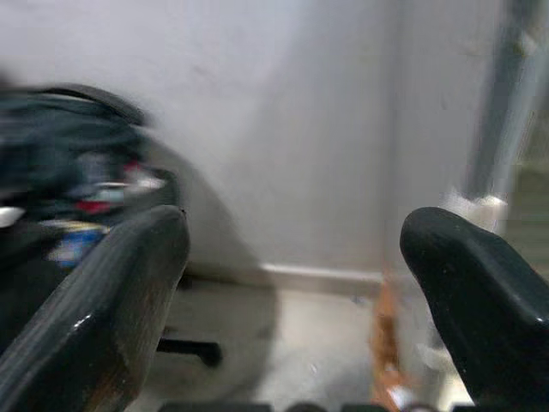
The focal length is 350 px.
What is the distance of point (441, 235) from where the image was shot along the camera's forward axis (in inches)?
3.25

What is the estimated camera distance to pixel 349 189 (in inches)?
32.06

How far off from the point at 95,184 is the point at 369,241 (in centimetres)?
61.6

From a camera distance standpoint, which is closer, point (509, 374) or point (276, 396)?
point (509, 374)

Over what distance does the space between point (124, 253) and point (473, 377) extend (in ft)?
0.25

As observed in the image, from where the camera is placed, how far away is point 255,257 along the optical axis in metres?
0.98

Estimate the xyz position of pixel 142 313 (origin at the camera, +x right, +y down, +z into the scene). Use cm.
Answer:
(-2.7, 2.2, 7.2)

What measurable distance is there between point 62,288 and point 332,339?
2.983 ft

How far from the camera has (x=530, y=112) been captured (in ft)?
0.74

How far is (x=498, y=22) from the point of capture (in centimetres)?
20.3

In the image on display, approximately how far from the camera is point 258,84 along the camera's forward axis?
716mm

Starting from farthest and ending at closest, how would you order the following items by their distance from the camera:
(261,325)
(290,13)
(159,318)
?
(261,325) → (290,13) → (159,318)

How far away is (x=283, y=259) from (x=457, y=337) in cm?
89.0

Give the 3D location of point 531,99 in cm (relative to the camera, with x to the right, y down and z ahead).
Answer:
(16.3, -6.7, 22.1)

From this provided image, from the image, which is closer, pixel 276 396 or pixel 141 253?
pixel 141 253

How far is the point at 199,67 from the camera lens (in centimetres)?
72.1

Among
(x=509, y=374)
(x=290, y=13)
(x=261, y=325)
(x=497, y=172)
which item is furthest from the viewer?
(x=261, y=325)

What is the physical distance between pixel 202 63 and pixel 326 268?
0.58 meters

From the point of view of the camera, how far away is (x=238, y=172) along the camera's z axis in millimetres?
845

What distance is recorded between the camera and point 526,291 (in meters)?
0.06

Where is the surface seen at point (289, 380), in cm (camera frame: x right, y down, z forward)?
(3.5, 41.6, 83.4)

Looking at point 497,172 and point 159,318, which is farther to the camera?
point 497,172

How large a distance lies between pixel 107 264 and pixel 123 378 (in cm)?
2.2
